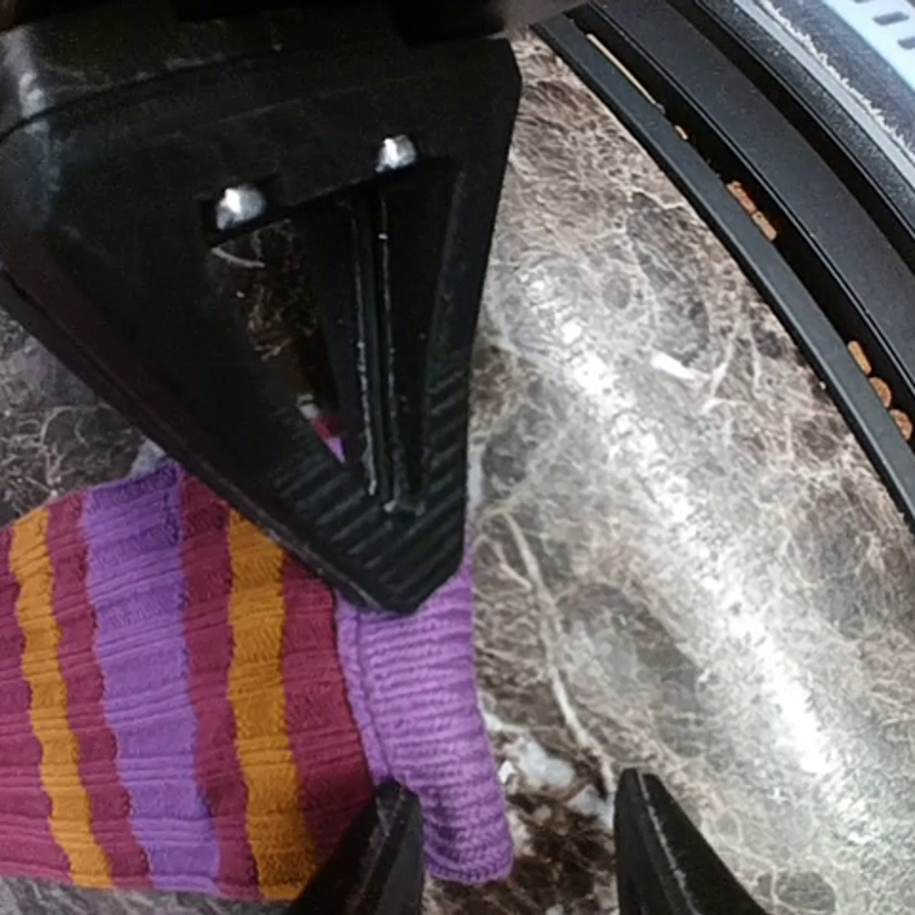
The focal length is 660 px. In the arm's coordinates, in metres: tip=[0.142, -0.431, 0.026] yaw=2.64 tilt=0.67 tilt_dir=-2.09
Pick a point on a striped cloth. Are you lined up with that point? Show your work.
Striped cloth: pixel (153, 710)
Going straight down, the gripper lands at: (519, 789)
Offset right in the image ≈ -0.065 m
Offset up in the image ≈ 0.012 m
Image right, in the arm's axes = (cos(yaw), sin(yaw)) = (cos(2.64), sin(2.64)) = (-0.877, 0.481)
Image up, in the arm's axes = (-sin(yaw), cos(yaw)) = (-0.481, -0.877)
Move = offset right * image right + offset up * image up = -0.065 * (-0.877, 0.481) + 0.012 * (-0.481, -0.877) = (0.051, -0.042) m
Goal = tip + move = (0.142, -0.431) + (0.051, -0.042) = (0.193, -0.473) m
Distance to move = sqrt(0.051^2 + (-0.042)^2) = 0.066 m
Lined up (within 0.02 m)? 0.066 >= 0.02, so no
